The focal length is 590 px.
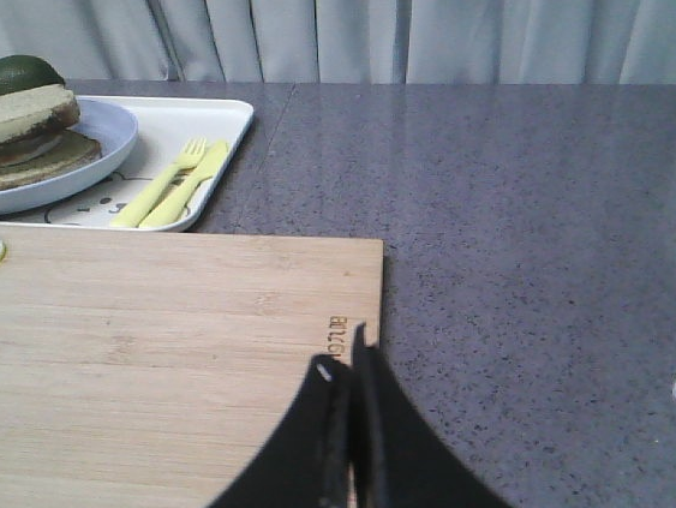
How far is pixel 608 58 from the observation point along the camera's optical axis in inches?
27.00

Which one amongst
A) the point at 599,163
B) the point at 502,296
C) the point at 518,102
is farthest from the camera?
the point at 518,102

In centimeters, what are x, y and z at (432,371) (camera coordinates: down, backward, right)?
(6.6, -33.5, 5.3)

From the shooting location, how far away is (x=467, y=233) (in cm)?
44.8

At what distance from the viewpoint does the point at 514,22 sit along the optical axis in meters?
0.67

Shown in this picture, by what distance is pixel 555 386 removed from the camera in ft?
1.07

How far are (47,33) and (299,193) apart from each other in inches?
18.15

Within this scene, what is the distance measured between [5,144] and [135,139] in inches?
4.34

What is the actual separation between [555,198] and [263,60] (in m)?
0.41

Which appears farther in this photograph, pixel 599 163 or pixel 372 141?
pixel 372 141

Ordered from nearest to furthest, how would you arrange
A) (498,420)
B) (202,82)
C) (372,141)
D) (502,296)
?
(498,420) < (502,296) < (372,141) < (202,82)

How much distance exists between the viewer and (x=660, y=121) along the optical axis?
0.61m

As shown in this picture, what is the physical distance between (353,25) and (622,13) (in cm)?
29.9

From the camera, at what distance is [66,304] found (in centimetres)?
36.4

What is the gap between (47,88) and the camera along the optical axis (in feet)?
1.69

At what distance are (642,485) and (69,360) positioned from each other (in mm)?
293

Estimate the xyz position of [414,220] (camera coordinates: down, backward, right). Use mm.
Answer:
(-27, -465, 61)

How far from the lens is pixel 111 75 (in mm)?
763

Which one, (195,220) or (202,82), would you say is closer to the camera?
(195,220)

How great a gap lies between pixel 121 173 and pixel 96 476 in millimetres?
332

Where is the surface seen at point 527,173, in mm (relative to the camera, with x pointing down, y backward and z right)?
(-72, -525, 168)

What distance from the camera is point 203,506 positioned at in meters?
0.25

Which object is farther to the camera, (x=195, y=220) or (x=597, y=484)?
(x=195, y=220)
